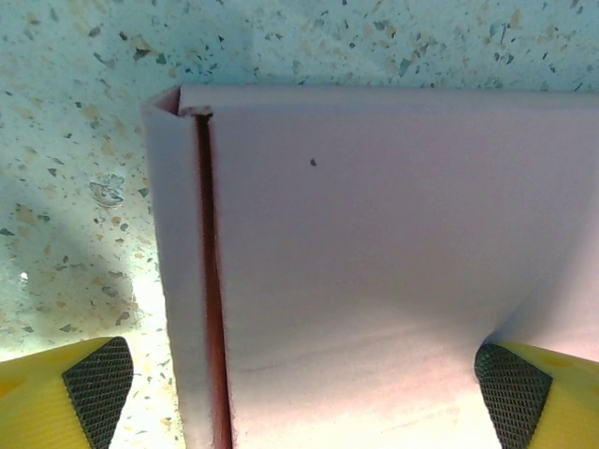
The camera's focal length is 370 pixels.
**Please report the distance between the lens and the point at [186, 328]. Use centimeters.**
around 8.0 centimeters

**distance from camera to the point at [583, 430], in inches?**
around 2.4 inches

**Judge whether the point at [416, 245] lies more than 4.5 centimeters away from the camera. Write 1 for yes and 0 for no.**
1

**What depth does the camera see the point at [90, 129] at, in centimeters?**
around 8.0 centimeters

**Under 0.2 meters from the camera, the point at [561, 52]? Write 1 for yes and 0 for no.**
1

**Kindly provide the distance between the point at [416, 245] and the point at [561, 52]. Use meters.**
around 0.076 meters

